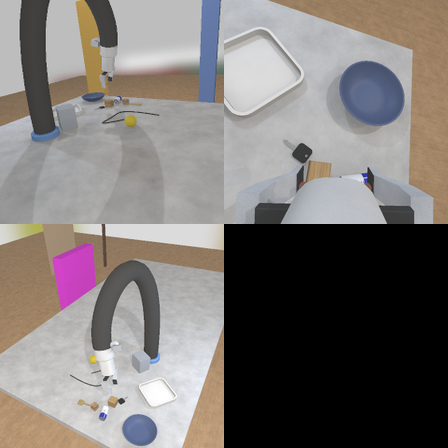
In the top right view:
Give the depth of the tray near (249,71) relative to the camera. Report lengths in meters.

0.262 meters

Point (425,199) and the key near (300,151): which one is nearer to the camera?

Point (425,199)

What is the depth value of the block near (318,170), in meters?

0.217 meters

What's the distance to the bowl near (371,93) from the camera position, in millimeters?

301 millimeters

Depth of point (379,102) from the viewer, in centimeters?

29.9 centimeters

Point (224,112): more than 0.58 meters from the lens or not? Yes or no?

No

